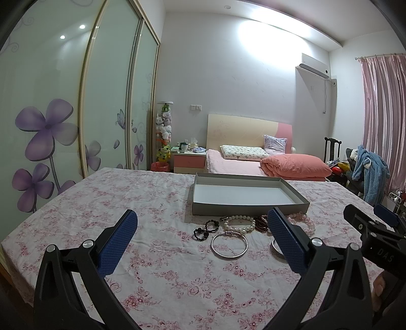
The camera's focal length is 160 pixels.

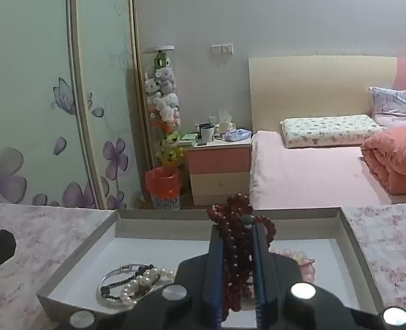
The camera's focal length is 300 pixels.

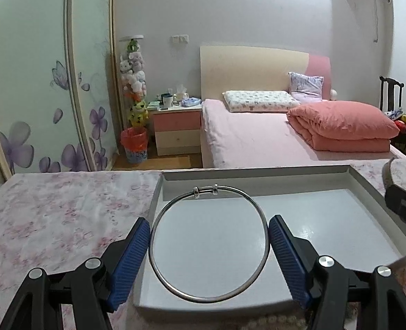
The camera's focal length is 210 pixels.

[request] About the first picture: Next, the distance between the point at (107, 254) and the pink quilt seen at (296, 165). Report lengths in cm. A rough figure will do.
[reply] 156 cm.
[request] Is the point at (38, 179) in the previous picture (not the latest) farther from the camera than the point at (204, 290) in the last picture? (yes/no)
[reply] Yes.
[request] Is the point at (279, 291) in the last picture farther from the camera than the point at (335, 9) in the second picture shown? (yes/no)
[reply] No.
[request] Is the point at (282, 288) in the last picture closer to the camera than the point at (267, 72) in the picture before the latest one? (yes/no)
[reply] Yes.
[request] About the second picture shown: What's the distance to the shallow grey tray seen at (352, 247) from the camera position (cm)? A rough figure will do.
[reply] 30 cm.
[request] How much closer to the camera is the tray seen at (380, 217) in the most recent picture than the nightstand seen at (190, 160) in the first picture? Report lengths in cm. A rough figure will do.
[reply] 197 cm.
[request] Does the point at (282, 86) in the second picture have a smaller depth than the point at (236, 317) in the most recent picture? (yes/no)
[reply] No.
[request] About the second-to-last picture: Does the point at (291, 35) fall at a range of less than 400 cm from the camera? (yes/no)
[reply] Yes.
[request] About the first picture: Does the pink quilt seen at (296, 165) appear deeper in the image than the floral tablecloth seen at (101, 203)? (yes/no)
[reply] Yes.
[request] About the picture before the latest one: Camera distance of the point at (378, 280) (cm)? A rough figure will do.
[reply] 27 cm.
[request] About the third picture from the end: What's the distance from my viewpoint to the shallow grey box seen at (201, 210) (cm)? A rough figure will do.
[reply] 35 cm.
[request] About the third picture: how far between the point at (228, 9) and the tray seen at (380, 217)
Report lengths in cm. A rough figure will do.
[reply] 223 cm.
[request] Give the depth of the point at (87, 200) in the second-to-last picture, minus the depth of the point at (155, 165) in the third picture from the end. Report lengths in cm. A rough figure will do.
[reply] -52 cm.
